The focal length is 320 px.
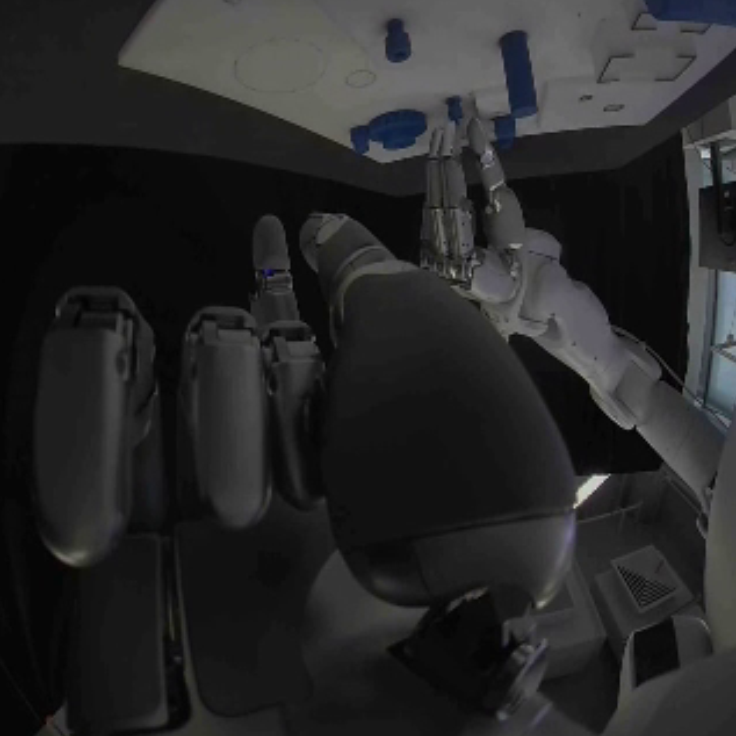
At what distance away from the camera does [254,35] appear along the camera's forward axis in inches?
4.72

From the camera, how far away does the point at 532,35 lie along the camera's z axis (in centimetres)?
12.2

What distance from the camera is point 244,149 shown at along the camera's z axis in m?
0.296

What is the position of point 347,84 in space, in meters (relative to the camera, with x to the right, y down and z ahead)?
(-0.012, -0.169, 0.192)

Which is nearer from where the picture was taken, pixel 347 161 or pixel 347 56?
pixel 347 56

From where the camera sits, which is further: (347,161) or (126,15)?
(347,161)

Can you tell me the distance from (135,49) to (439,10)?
0.528 feet

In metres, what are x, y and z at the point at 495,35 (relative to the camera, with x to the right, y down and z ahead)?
(0.076, -0.142, 0.124)

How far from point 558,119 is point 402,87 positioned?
0.671 feet

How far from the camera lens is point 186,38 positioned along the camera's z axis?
104 millimetres

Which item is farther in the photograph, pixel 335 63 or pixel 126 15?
pixel 335 63

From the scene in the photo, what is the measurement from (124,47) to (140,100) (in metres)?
0.063

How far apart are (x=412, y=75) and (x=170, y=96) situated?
182mm

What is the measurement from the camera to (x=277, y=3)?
0.332 feet

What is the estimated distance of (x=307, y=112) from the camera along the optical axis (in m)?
0.227

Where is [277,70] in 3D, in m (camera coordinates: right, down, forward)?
(-0.057, -0.154, 0.158)

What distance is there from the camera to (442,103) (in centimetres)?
24.2

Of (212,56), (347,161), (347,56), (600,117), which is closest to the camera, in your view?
(212,56)

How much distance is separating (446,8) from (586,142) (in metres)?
0.414

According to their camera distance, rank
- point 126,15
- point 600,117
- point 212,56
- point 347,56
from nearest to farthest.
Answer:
point 126,15
point 212,56
point 347,56
point 600,117

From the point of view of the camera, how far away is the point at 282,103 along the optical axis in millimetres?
203

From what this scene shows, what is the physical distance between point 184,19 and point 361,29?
8.9cm

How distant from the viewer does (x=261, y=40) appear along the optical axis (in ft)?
0.411
